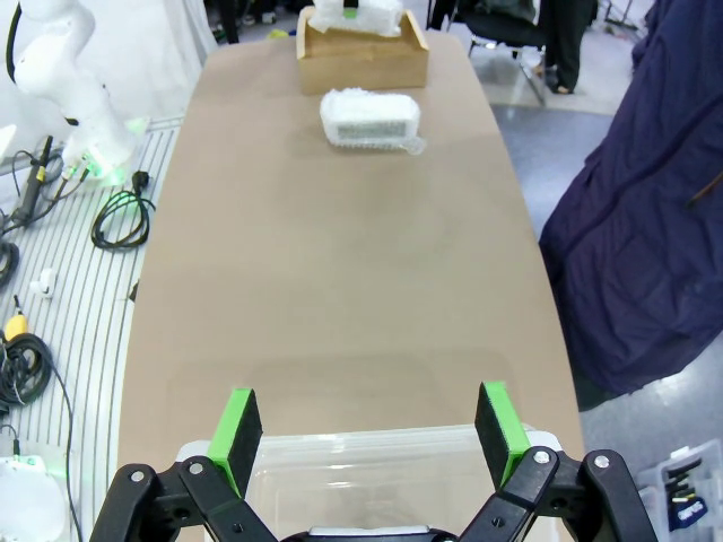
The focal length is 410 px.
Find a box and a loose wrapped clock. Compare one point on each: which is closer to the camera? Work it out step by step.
Box: at (362, 57), depth: about 67.4 cm
Loose wrapped clock: at (369, 120), depth: about 60.1 cm
Depths: 60.1 < 67.4
Closer to the camera: loose wrapped clock
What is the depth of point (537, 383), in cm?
47.9
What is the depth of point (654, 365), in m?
0.534
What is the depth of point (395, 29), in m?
0.689
